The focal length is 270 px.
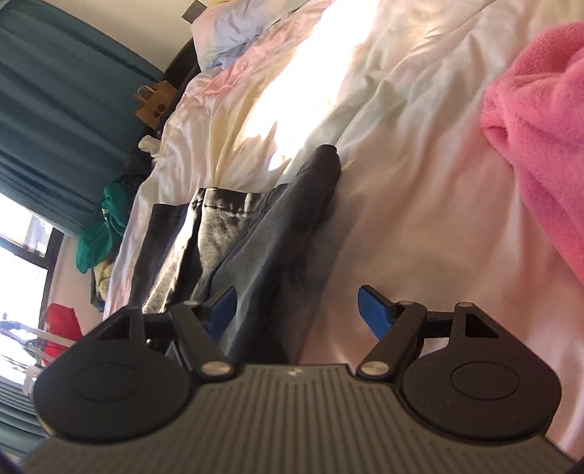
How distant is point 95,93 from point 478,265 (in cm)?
199.3

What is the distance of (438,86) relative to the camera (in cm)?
18.9

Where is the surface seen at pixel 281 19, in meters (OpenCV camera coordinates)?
(-0.040, -0.513, 0.518)

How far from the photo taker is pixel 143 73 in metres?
1.442

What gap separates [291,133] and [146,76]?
1.816 meters

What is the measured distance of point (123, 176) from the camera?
4.651 ft

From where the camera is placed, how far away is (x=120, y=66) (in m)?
1.310

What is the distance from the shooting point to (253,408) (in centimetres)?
4.7

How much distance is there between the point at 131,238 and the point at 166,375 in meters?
0.617

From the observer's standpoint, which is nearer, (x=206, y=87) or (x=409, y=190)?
(x=409, y=190)

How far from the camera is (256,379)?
0.180 feet

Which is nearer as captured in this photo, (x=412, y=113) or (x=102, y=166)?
(x=412, y=113)

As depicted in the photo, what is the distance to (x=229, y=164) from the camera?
1.292ft

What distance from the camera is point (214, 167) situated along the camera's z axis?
423 millimetres

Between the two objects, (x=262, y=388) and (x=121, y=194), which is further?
(x=121, y=194)

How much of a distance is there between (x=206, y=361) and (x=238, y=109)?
18.74 inches

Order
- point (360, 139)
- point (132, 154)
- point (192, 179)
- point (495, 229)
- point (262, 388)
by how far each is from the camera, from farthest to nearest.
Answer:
point (132, 154) → point (192, 179) → point (360, 139) → point (495, 229) → point (262, 388)

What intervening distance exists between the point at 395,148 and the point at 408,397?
0.623 feet

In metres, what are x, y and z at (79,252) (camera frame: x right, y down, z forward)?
(-1.251, 0.137, 1.186)

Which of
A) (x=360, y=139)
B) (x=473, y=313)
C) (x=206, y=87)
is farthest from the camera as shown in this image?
(x=206, y=87)

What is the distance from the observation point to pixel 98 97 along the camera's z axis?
1240 mm

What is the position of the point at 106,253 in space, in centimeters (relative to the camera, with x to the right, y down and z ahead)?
(-105.6, 13.7, 122.7)

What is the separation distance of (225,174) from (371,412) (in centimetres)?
38.1
